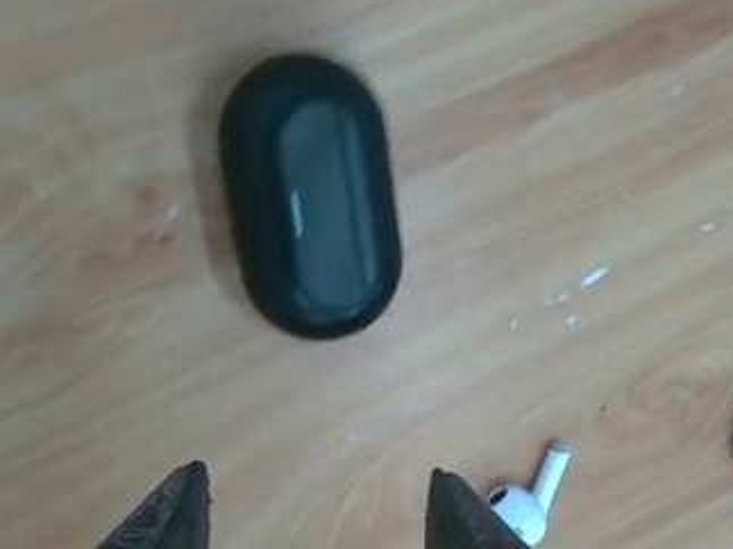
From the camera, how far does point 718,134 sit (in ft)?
0.933

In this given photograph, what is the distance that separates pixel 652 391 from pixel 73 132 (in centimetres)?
17.9

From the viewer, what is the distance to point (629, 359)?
288mm

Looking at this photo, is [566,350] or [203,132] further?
[566,350]

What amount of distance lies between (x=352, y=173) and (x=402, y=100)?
3.5 centimetres

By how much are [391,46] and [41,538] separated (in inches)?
5.91

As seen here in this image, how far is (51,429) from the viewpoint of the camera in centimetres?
23.5

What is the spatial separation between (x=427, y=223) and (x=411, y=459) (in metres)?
0.065

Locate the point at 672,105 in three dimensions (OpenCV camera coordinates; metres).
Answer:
(0.083, -0.045, 0.277)

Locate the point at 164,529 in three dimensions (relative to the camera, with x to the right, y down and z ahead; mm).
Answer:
(-23, 29, 109)

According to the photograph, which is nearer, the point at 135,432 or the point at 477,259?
the point at 135,432

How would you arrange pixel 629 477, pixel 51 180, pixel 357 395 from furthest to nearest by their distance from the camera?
pixel 629 477 > pixel 357 395 > pixel 51 180

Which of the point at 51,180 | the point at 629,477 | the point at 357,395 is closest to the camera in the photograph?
the point at 51,180

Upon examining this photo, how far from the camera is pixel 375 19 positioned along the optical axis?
0.803 feet

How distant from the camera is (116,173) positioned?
23.0 cm

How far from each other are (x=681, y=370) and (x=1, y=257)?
0.195 m

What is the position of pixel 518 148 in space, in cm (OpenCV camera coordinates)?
(3.9, -3.2, 26.4)

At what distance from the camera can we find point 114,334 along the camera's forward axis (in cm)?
23.6

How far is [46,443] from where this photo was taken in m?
0.235

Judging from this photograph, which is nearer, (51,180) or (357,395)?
(51,180)

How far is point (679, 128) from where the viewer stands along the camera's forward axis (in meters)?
0.280

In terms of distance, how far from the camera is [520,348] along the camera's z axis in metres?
0.275

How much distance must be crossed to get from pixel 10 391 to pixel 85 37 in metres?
0.084
